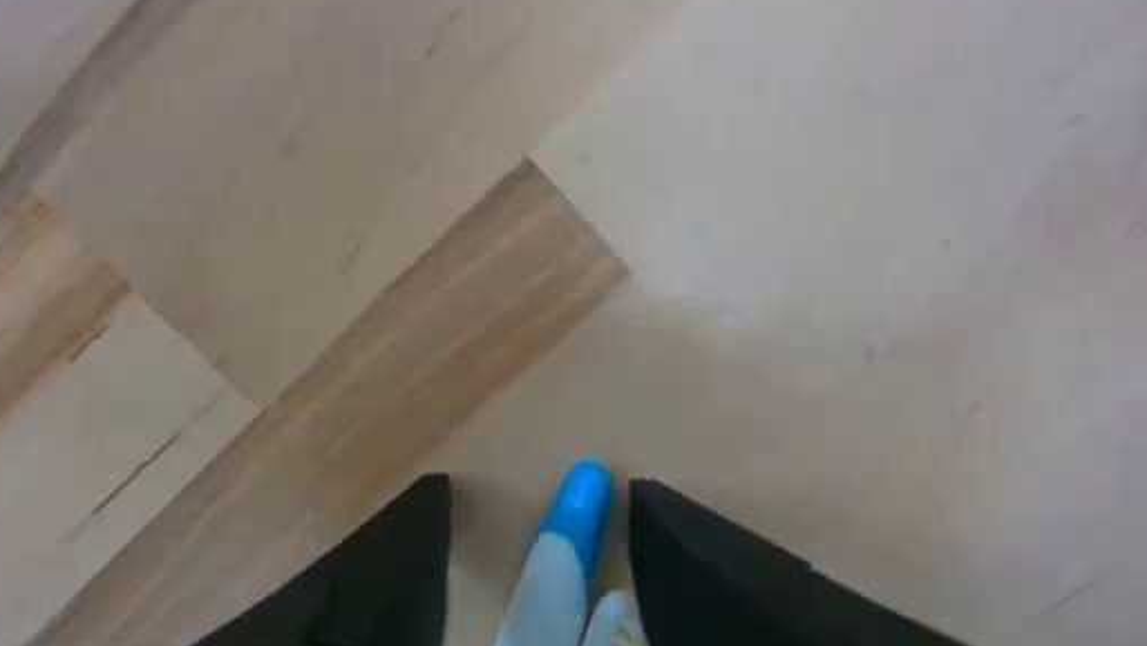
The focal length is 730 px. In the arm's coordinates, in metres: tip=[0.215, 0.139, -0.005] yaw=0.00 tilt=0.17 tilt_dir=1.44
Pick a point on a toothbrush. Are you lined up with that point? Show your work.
Toothbrush: at (539, 633)
Going straight down, the gripper lands at: (540, 505)
Gap right in the image ≈ -0.002 m
Gap up in the image ≈ -0.011 m
Image right, in the arm's axes = (cos(yaw), sin(yaw)) = (cos(0.00), sin(0.00)) = (1.000, 0.000)
Image up, in the arm's axes = (-sin(yaw), cos(yaw)) = (0.000, 1.000)
Move = gap right × image right + gap up × image up = -0.002 × (1.000, 0.000) + (-0.011) × (0.000, 1.000) = (-0.002, -0.011) m
Goal = tip + move = (0.215, 0.139) + (-0.002, -0.011) = (0.213, 0.128) m
Distance to move = √((-0.002)² + (-0.011)²) = 0.011 m
Lined up (within 0.02 m)? 0.011 < 0.02, so yes
